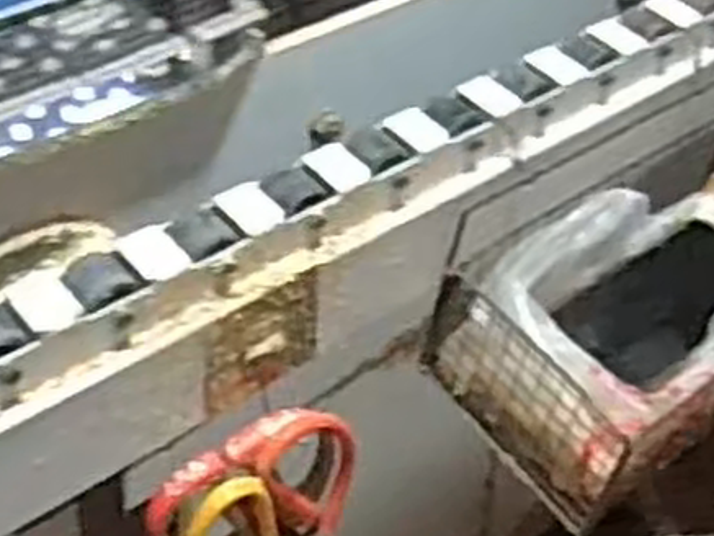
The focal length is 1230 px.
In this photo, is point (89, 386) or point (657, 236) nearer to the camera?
point (89, 386)

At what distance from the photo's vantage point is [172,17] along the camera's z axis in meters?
0.666

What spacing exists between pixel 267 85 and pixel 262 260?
43.6 centimetres

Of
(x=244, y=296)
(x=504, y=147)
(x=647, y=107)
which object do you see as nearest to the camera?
(x=244, y=296)

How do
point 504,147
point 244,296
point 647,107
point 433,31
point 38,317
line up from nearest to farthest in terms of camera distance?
point 38,317
point 244,296
point 504,147
point 647,107
point 433,31

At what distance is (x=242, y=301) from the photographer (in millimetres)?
552

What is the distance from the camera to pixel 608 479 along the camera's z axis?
0.614m

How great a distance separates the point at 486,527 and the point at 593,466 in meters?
0.689

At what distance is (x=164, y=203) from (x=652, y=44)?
0.937ft

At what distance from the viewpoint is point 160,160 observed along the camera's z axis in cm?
65.1

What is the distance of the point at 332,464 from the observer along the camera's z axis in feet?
2.165

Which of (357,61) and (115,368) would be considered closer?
(115,368)

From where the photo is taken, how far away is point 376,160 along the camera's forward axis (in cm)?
58.5

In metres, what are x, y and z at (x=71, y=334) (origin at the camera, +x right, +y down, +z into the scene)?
(-0.114, 0.026, 0.506)

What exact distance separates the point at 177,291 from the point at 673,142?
34.7 cm

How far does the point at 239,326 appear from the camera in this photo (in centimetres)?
56.0

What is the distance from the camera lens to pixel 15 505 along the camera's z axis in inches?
21.57

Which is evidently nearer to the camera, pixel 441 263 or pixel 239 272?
pixel 239 272

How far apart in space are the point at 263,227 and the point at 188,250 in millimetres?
36

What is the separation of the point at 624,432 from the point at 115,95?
0.332 metres

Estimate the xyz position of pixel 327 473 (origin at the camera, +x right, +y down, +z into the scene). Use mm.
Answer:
(-15, 108, 662)

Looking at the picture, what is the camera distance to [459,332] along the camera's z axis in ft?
2.191

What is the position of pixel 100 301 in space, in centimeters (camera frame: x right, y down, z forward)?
(-10.3, 1.3, 50.5)
